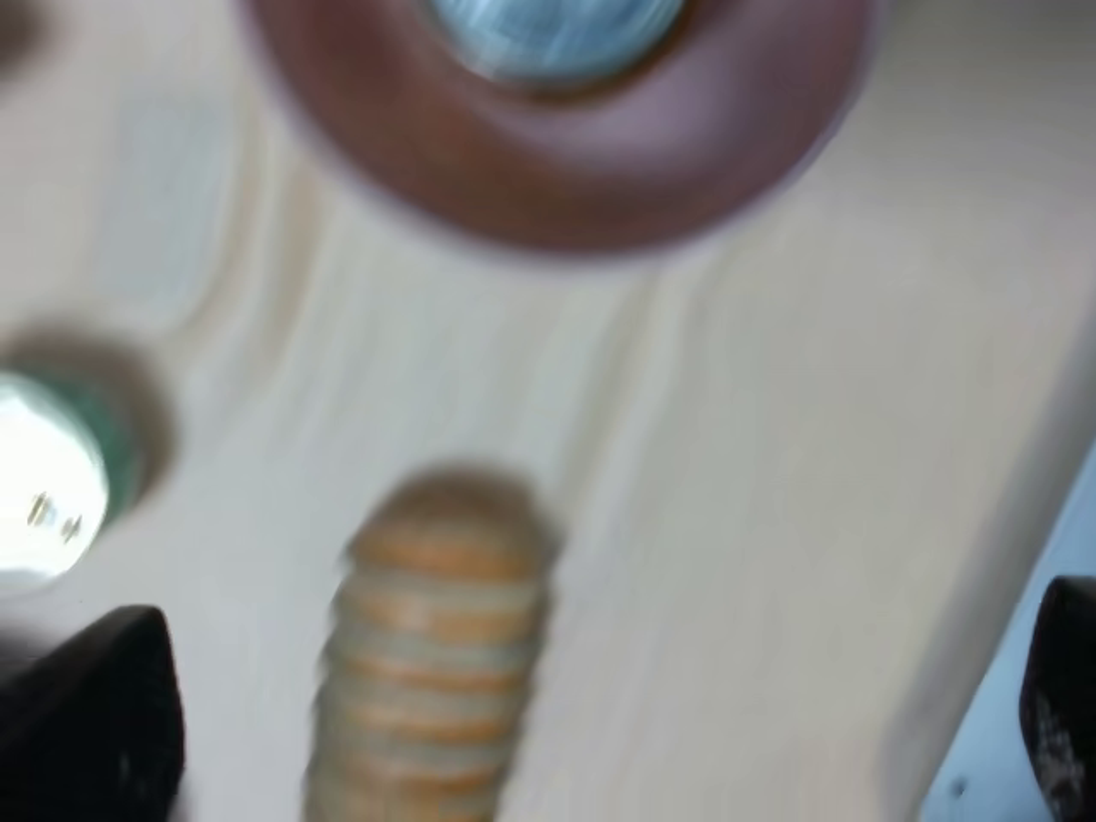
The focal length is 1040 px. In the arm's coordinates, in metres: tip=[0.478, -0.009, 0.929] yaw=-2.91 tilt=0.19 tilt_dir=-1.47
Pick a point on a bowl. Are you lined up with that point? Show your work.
Bowl: at (565, 172)
Spot straight below the gripper: (548, 374)
Gap right in the image ≈ 0.005 m
Gap up in the image ≈ 0.060 m
Image right, in the arm's axes = (cos(yaw), sin(yaw)) = (cos(-2.91), sin(-2.91)) = (-0.973, -0.230)
Image up, in the arm's axes = (-sin(yaw), cos(yaw)) = (0.230, -0.973)
Move = gap right × image right + gap up × image up = 0.005 × (-0.973, -0.230) + 0.060 × (0.230, -0.973) = (0.009, -0.060) m
New position = tip + move = (0.478, -0.009) + (0.009, -0.060) = (0.487, -0.069) m
Length of the move = √(0.009² + (-0.060)²) = 0.061 m
Lined up (within 0.02 m)? 0.061 ≥ 0.02, so no
